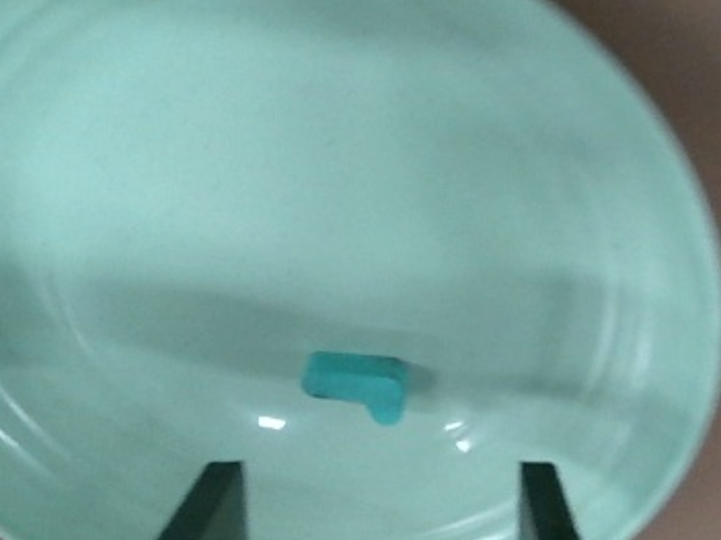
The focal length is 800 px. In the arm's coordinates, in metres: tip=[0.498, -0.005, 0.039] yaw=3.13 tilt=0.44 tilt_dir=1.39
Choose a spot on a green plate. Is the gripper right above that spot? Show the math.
Green plate: at (165, 144)
Spot straight below the gripper: (398, 382)
Offset right in the picture ≈ -0.051 m
Offset up in the picture ≈ 0.060 m
Picture right, in the arm's axes = (cos(yaw), sin(yaw)) = (cos(3.13), sin(3.13)) = (-1.000, 0.012)
Picture up, in the arm's axes = (-sin(yaw), cos(yaw)) = (-0.012, -1.000)
Move = offset right · picture right + offset up · picture up = -0.051 · (-1.000, 0.012) + 0.060 · (-0.012, -1.000) = (0.050, -0.061) m
New position = tip + move = (0.498, -0.005) + (0.050, -0.061) = (0.548, -0.066) m
Distance to move = √(0.050² + (-0.061)²) = 0.079 m
Lined up (within 0.02 m)? 0.079 ≥ 0.02, so no
